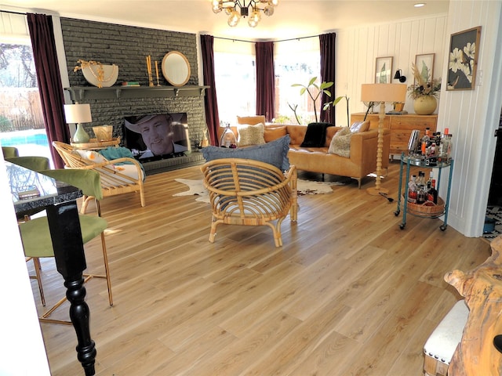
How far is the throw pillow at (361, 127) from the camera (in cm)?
520.7
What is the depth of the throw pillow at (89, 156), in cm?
417.6
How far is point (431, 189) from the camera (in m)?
3.42
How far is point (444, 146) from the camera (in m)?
3.23
